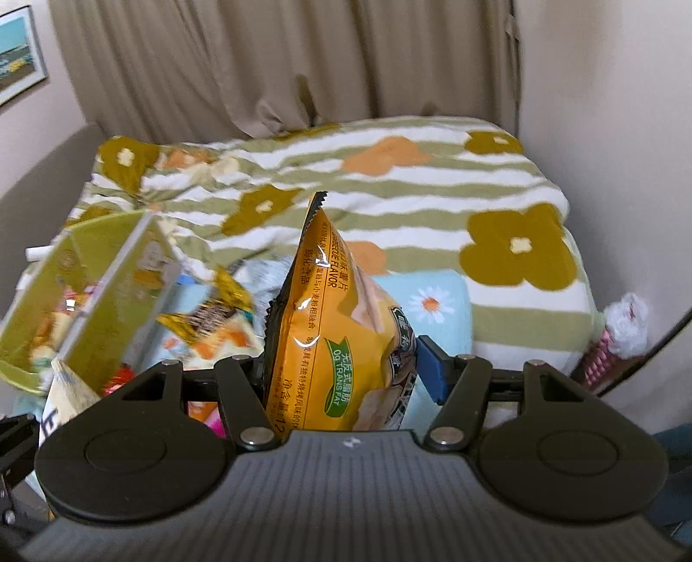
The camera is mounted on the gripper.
The camera is separated from the flowered blanket at (x=433, y=195) by 80.1 cm.
Measured point to point, the flowered blanket at (x=433, y=195) and the pale blue table at (x=450, y=303) are 51.3 cm apart.
The spot at (x=189, y=14) lies at a distance from the upright orange chip bag at (x=333, y=346) of about 150.6 cm.
